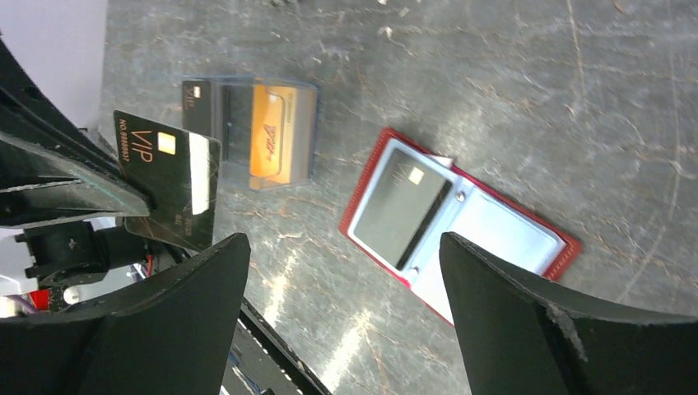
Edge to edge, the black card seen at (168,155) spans 0.053 metres.
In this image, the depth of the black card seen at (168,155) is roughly 0.184 metres.
